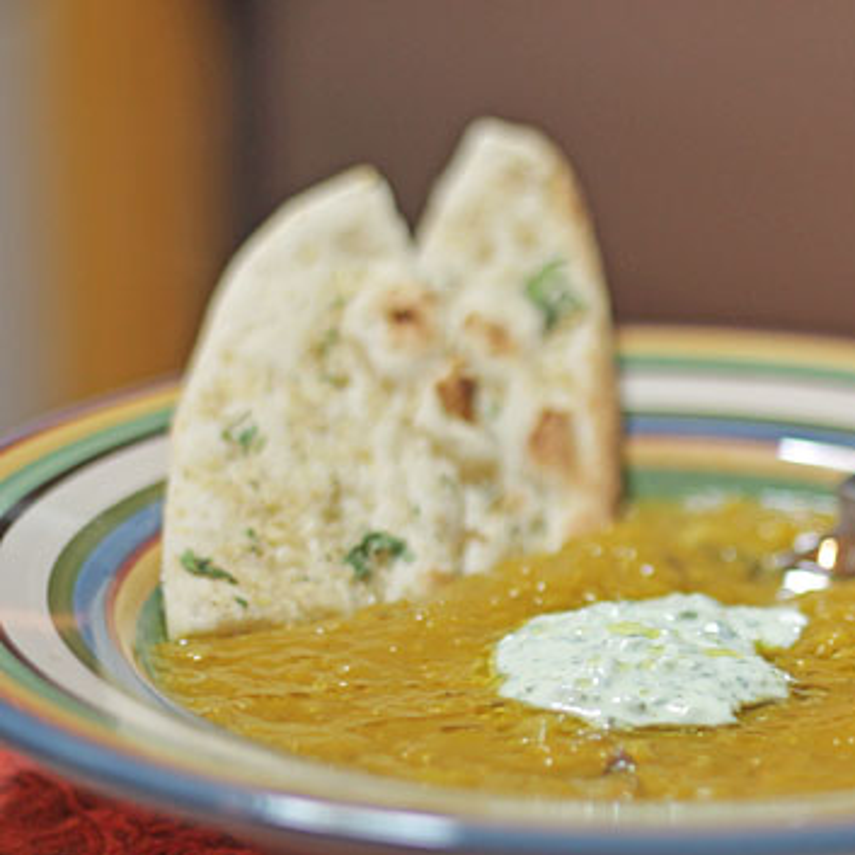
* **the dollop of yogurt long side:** 4.8 centimetres
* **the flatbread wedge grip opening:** 7.8 centimetres
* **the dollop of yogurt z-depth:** 44.3 centimetres
